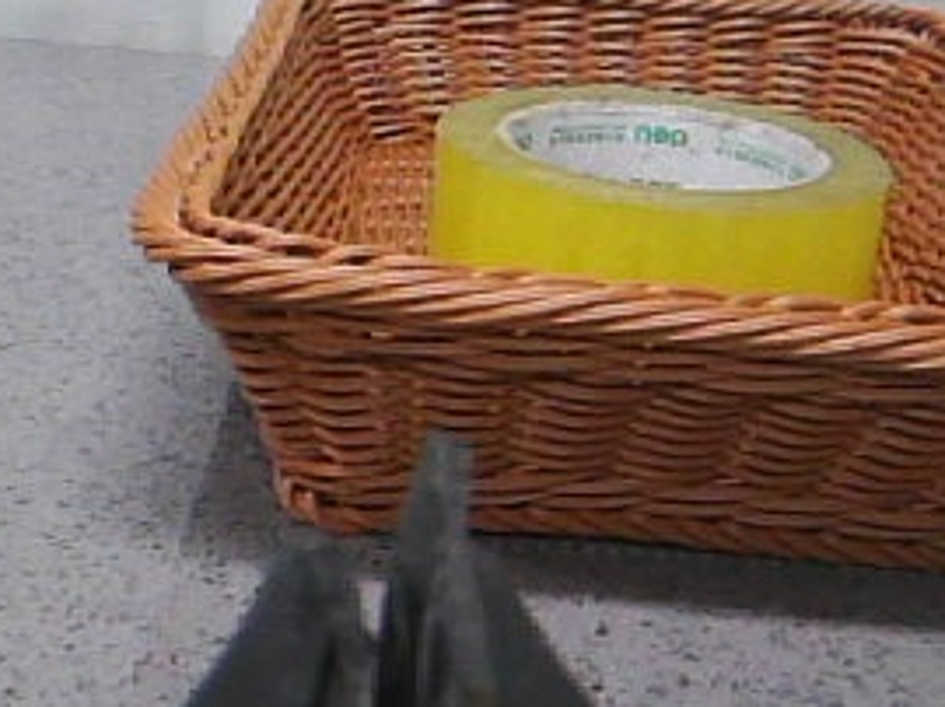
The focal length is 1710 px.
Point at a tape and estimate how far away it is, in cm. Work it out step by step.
Pixel: (628, 218)
Edges: (437, 163), (882, 211)
Apparent span = √((882 − 437)² + (211 − 163)²) = 448 px
Real span ≈ 10.4 cm
Depth = focal length × real span ÷ apparent span = 1710 × 10.4 ÷ 448 = 39.7 cm
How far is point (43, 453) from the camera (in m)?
0.383
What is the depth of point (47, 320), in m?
0.459
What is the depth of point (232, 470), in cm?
38.1
